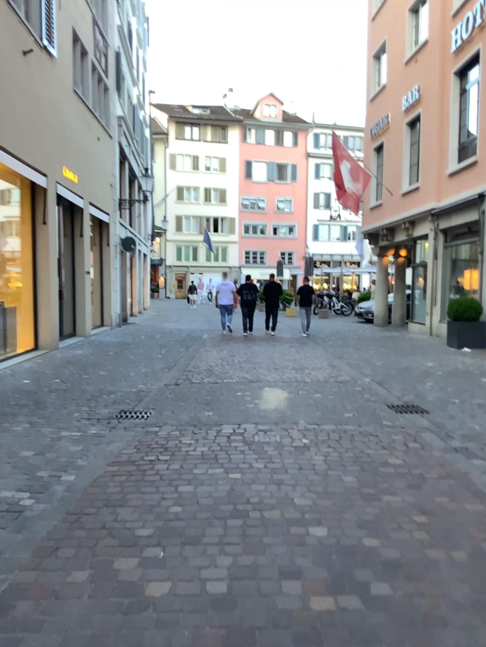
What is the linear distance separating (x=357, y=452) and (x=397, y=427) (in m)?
0.82

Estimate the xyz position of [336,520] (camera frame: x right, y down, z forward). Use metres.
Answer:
(0.50, 1.08, 2.82)

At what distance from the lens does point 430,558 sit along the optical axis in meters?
2.44

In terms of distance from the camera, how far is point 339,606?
2.06 meters

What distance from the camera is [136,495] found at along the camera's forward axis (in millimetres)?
3217

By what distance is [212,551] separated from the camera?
2.50 metres

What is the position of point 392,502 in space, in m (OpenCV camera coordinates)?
(0.86, 1.07, 3.06)

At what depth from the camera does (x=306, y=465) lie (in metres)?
3.70

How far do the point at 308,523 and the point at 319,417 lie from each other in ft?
7.29

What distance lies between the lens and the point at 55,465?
3775mm

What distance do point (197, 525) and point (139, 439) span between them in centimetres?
166

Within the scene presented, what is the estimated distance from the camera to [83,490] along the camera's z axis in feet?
10.9

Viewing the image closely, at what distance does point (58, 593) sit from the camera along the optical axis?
7.19 ft

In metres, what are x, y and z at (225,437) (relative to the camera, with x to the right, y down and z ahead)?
(-0.14, 0.99, 4.36)

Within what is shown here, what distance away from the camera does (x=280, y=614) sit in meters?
2.01
